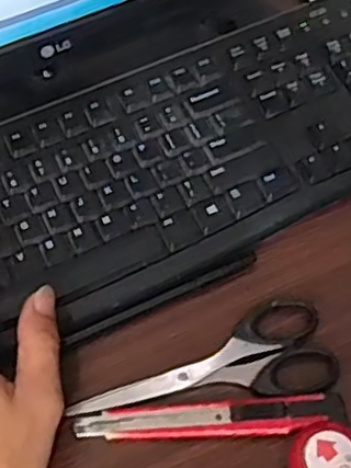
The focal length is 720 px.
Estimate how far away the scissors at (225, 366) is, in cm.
41.2
